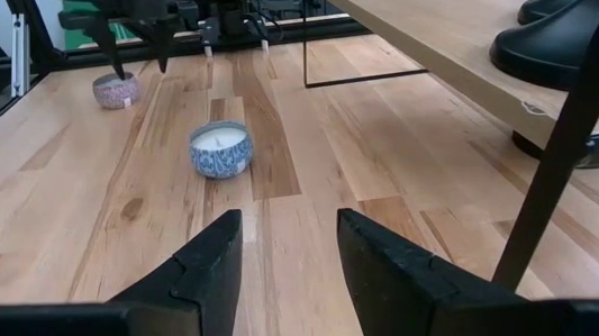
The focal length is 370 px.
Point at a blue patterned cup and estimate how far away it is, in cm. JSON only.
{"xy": [220, 142], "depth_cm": 35.6}
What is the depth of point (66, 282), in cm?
26.9
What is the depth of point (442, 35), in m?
0.199
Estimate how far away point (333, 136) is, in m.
0.407
